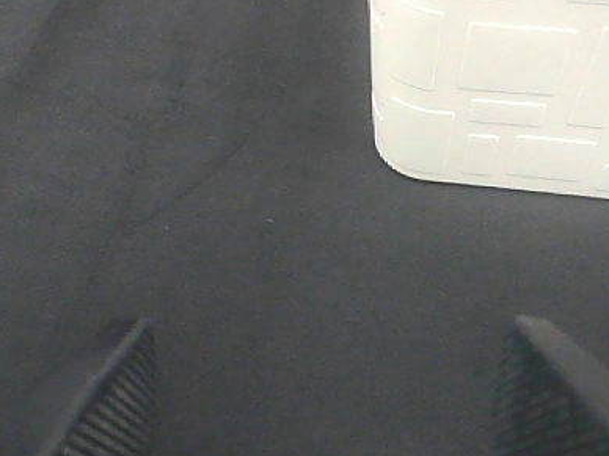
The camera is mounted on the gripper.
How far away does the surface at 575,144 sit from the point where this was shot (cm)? The surface at 575,144 sits 40.2 cm from the camera.
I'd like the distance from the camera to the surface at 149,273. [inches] The distance between the lens and the surface at 149,273 is 16.5 in.
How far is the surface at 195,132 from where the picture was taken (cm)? From the viewpoint of this photo, the surface at 195,132 is 47.7 cm away.
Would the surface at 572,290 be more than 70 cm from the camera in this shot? Nope.
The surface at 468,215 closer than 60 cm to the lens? Yep.
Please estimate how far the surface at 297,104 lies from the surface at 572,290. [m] The surface at 297,104 and the surface at 572,290 sit about 0.198 m from each other.
